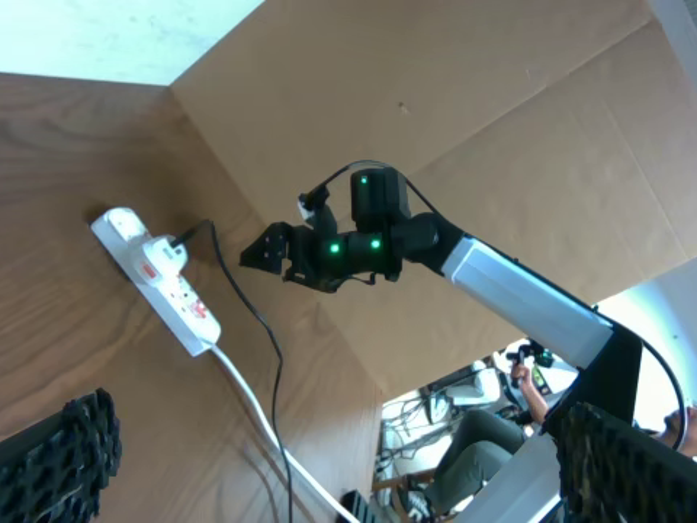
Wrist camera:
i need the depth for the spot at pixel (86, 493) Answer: 0.088 meters
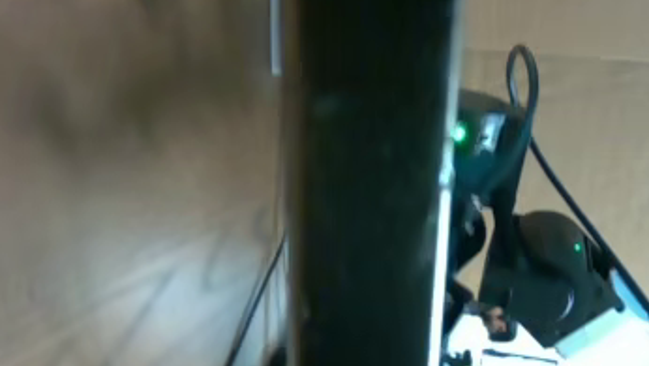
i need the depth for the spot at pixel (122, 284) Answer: 0.383 meters
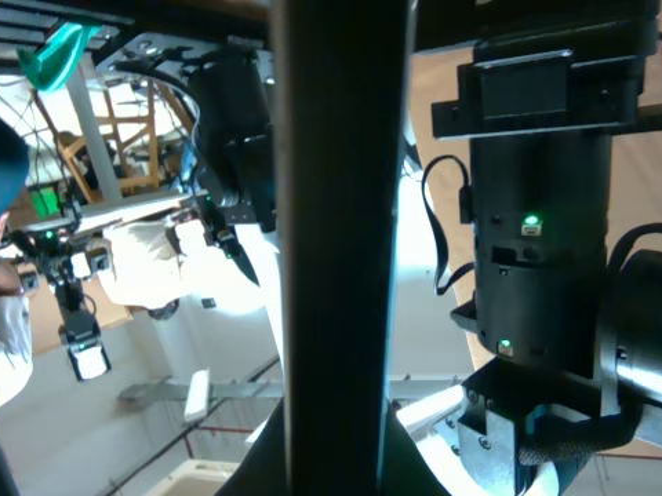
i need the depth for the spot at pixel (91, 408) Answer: 4.396 meters
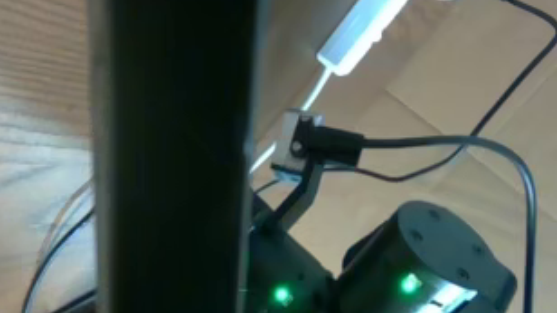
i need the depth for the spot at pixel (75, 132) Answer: 0.317 meters
